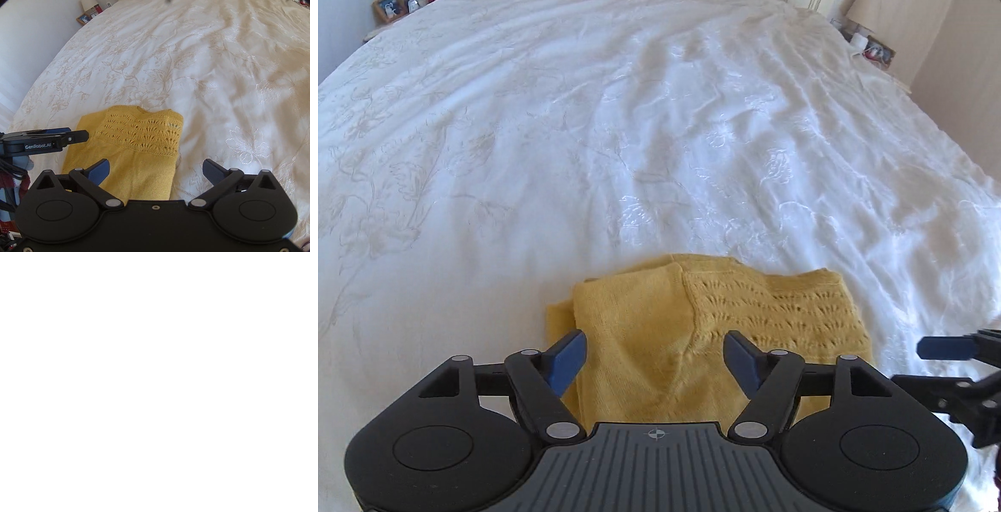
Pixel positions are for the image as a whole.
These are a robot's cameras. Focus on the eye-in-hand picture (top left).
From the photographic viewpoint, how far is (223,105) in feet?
0.72

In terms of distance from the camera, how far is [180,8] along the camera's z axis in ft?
1.59

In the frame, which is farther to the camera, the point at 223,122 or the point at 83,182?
the point at 223,122

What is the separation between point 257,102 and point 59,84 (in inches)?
25.66

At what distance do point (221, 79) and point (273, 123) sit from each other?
12.4 centimetres

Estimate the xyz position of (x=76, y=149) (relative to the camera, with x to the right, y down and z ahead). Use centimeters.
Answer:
(-15.8, 4.3, 25.0)

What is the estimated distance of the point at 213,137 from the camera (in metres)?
0.20

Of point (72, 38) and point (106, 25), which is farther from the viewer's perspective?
point (72, 38)

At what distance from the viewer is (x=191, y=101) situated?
0.801 ft

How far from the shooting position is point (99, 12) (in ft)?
3.90

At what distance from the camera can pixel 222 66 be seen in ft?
0.83

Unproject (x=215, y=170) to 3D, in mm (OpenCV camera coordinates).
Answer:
(45, 33, 102)

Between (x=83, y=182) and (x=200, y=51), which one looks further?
(x=200, y=51)

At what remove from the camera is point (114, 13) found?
747 millimetres

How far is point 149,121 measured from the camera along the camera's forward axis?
217 mm

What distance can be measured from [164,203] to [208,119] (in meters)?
0.18
